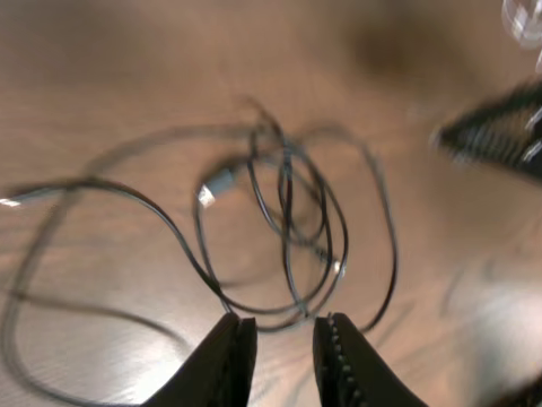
**Is it point (499, 80) or point (342, 207) that's farther from the camera?**
point (499, 80)

**Find the distance between point (286, 131) and the camera.**
approximately 15.6 inches

**How far back from the lens is point (248, 311)?**
approximately 14.4 inches

**Can you tell me which is farther away, point (373, 143) or point (78, 315)?**
point (373, 143)

